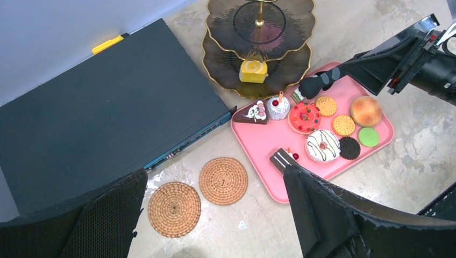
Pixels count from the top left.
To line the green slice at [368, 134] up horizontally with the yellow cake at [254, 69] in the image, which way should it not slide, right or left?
right
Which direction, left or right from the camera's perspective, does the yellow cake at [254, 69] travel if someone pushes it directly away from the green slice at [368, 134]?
left
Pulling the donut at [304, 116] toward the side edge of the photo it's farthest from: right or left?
left
